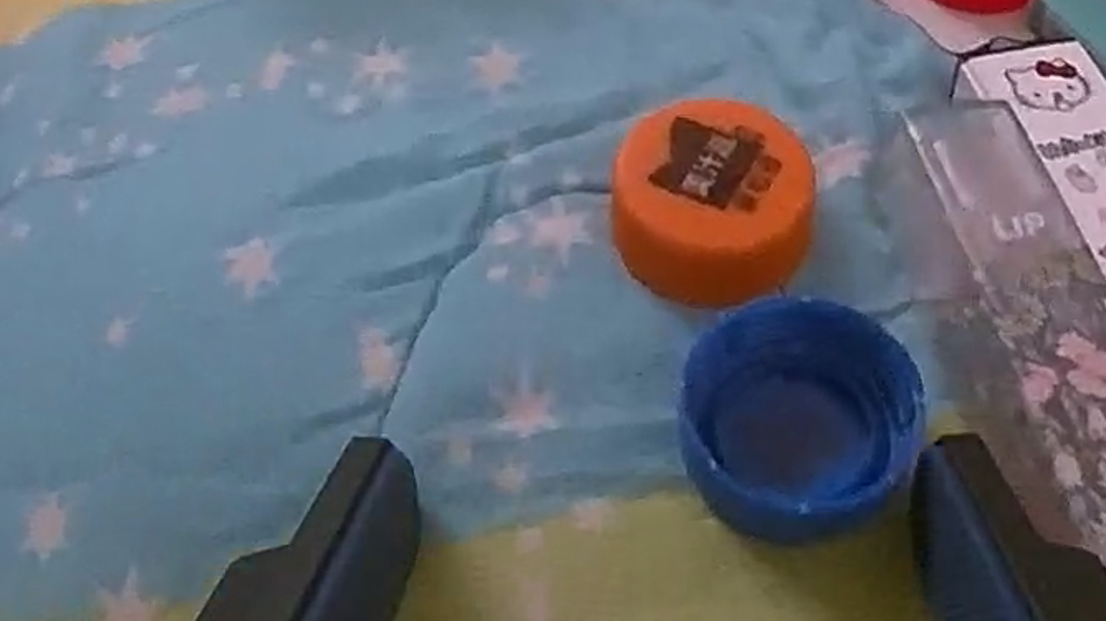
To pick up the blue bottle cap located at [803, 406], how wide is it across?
I'd say 3.1 cm.
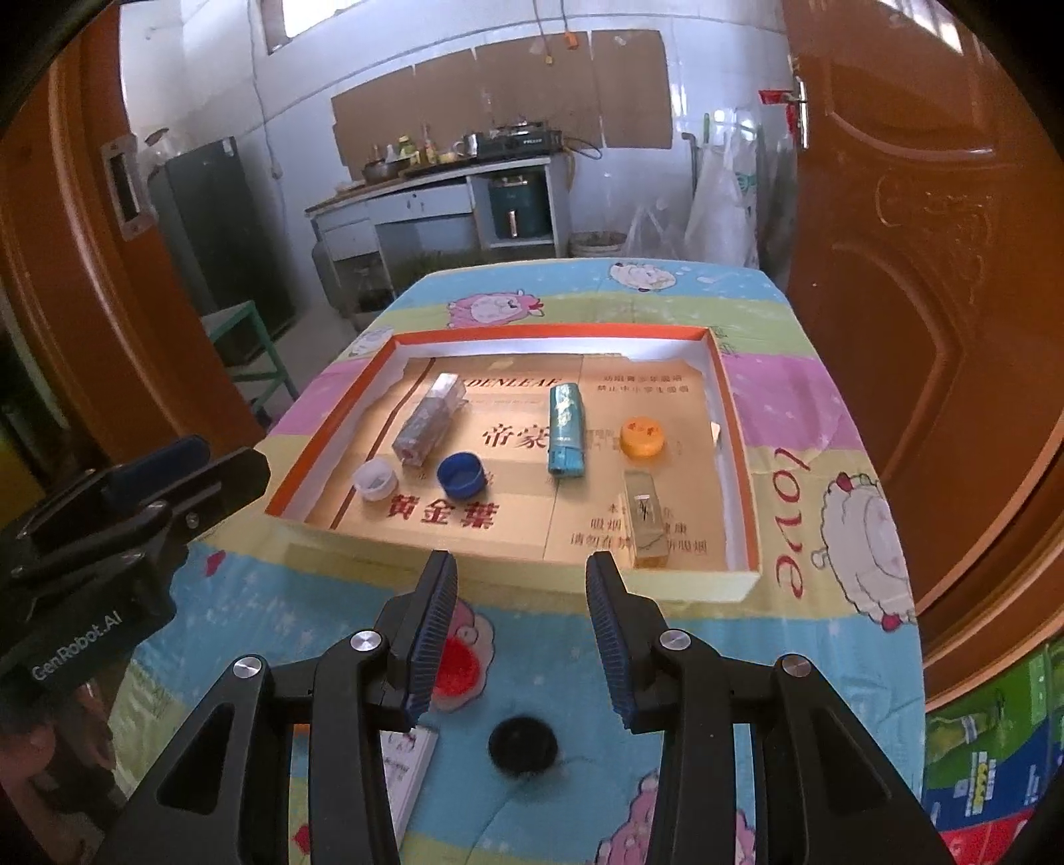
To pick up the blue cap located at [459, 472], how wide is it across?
I'd say 2.9 cm.
